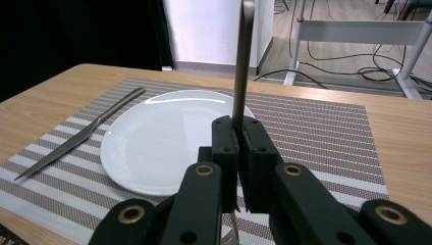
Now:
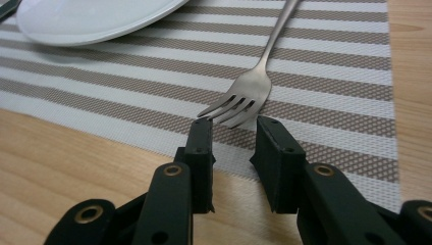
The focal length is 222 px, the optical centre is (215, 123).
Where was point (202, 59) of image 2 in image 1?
[256, 219]
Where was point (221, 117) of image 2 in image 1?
out of view
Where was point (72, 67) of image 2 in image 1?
hidden
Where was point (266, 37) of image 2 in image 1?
hidden
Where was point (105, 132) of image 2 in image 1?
out of view
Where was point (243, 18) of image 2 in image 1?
hidden
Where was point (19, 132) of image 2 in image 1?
out of view
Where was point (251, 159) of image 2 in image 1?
out of view
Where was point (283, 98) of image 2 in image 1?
out of view
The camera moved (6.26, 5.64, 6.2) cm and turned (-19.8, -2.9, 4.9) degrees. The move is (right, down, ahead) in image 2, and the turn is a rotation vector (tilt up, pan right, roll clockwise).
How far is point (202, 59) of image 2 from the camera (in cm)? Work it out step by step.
In image 1: (256, 219)
Lens distortion: small
With the camera's turn undone = (256, 219) rotated by (19.8, 2.9, -4.9) degrees = (269, 134)
Shift in y = 134 - 59 = 75 px
Pixels from centre = 134 - 123 = 11 px
Depth = (focal length × move down - pixels from centre × move ahead) / shift = (222 × 5.64 - 11 × 6.2) / 75 = (1252.08 - 68.2) / 75 = 1183.88 / 75 = 15.8 cm
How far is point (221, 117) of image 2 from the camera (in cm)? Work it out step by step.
In image 1: out of view, so can't triangulate
Estimated depth ≈ 12.9 cm
